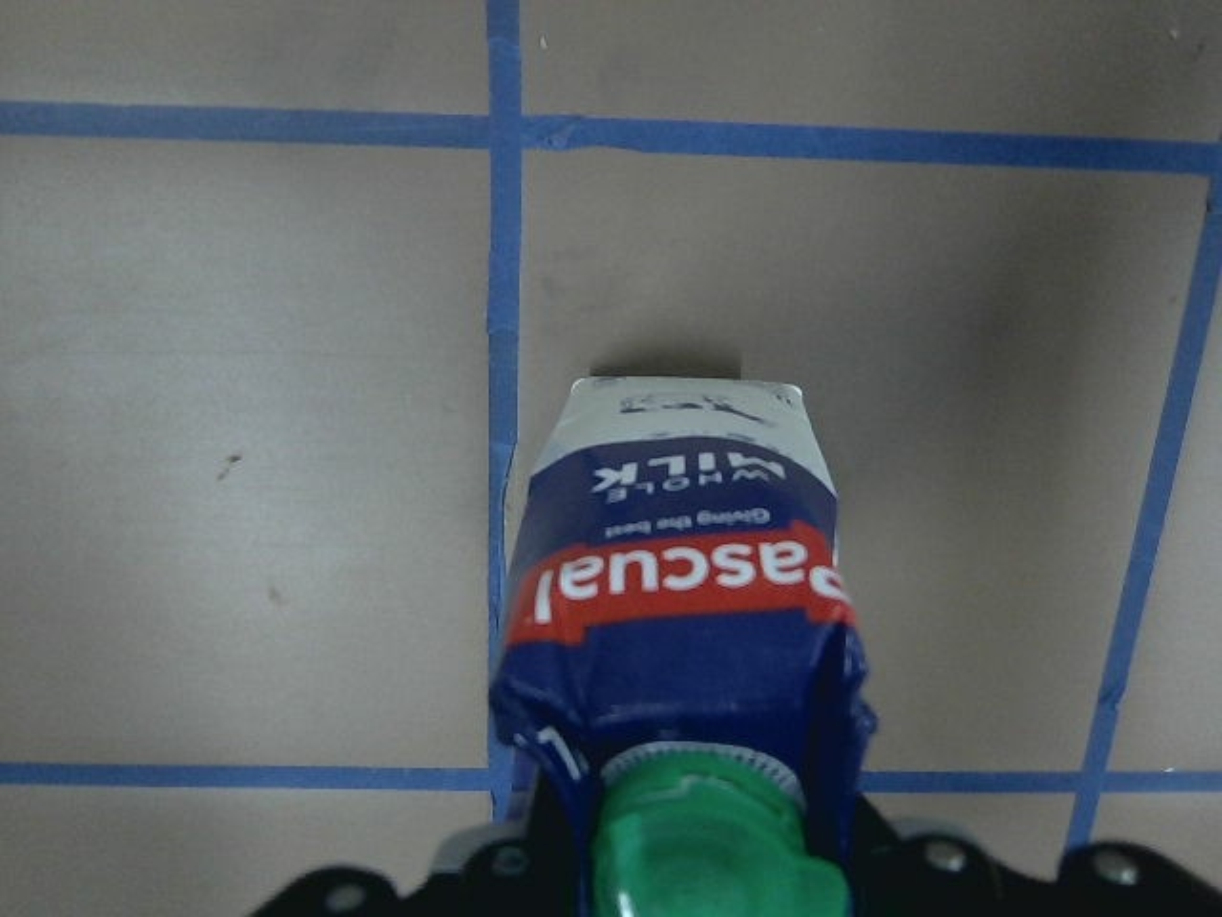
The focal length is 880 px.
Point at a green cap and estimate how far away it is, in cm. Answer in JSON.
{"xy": [697, 839], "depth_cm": 11.7}
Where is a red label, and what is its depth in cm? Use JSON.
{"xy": [778, 568], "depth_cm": 15.0}
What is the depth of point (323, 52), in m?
0.270
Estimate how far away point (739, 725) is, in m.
0.132
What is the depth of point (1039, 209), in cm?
29.2
